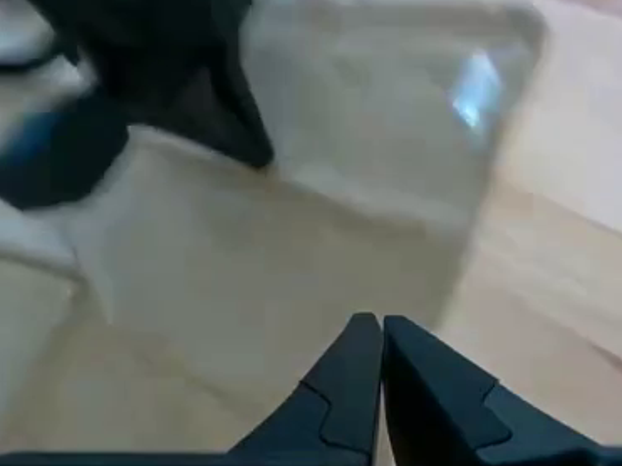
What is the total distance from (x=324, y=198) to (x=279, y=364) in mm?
89

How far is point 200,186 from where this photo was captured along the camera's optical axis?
12.95 inches

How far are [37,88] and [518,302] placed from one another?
37.5 cm

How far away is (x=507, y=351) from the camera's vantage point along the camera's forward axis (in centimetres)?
23.1

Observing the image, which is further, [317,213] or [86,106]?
[317,213]

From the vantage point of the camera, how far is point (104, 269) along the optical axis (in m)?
0.343

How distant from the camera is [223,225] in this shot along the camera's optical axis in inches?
12.35

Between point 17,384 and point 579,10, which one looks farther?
point 17,384

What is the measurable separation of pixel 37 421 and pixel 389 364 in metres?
0.317

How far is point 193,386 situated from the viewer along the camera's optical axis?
0.293 meters

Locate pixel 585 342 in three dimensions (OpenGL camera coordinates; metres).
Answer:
(0.115, -0.046, -0.219)

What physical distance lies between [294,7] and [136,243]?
0.564ft

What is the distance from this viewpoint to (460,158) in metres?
0.264

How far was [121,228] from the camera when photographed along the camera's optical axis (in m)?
0.347

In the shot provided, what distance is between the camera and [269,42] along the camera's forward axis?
33.6cm

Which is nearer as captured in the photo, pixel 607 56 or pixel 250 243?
pixel 607 56

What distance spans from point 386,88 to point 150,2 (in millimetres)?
126

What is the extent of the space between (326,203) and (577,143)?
12.5 centimetres

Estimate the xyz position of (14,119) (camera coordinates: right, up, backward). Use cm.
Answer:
(-22.0, 8.4, -42.3)

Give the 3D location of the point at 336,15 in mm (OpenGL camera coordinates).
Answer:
(15, 125, -320)

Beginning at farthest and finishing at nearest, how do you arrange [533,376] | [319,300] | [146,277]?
1. [146,277]
2. [319,300]
3. [533,376]

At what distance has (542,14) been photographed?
0.873ft

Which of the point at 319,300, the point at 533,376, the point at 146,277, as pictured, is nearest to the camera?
the point at 533,376
